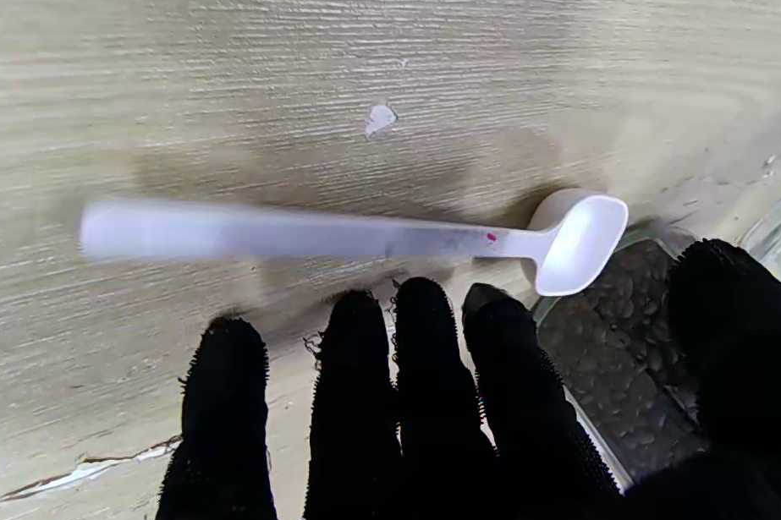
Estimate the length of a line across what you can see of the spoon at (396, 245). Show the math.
Physical span ≈ 17.7 cm
Opposite edges: (81, 252), (619, 241)
Span in the image = √((619 − 81)² + (252 − 241)²) = 538 px
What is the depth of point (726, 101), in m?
0.202
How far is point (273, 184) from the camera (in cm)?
11.3
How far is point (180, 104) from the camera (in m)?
0.089
